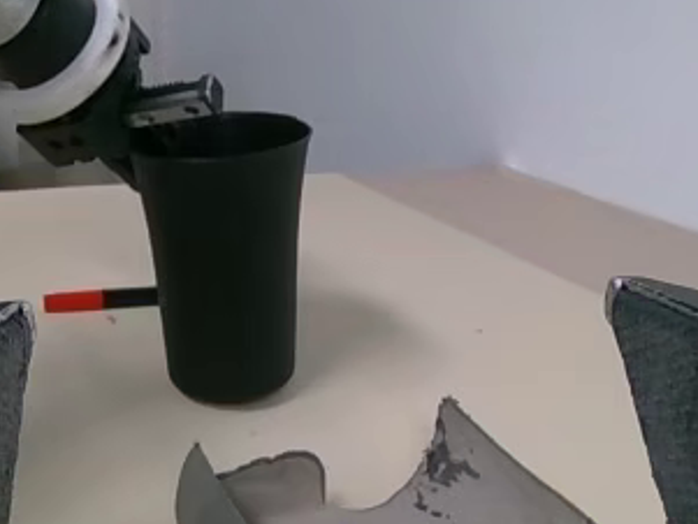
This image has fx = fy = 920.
Prompt: Point x=587, y=522 or point x=59, y=77: which one is nearer the camera? Tell me briefly.
Response: Point x=587, y=522, I think.

Prompt: Could you estimate how far point x=216, y=288 is from the camera, in cm? Answer in a sentence.
Response: The camera is 38.3 cm from point x=216, y=288.

Prompt: From this vantage point, how far off is point x=469, y=374, in cm? Tell me briefly.
Response: Roughly 45.9 cm.

Prompt: Point x=432, y=416 — depth, in cm? Tell me briefly.
Response: Depth: 41.2 cm.

